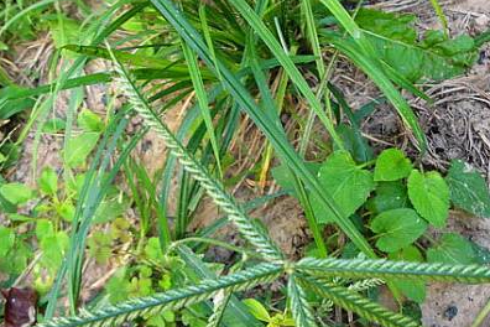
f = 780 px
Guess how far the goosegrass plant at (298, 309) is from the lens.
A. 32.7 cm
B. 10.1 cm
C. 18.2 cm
C.
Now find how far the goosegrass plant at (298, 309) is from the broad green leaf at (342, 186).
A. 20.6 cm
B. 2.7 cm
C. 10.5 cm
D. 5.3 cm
C.
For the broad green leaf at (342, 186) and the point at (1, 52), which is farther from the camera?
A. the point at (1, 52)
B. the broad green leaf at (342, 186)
A.
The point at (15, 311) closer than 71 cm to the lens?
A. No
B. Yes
B.
